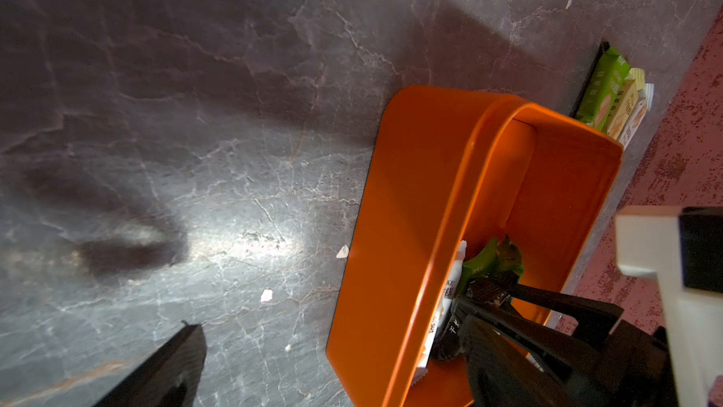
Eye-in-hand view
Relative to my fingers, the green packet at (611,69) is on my right.
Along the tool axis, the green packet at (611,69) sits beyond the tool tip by 205 millimetres.
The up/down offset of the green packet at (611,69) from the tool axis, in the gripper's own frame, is 63 millimetres up.
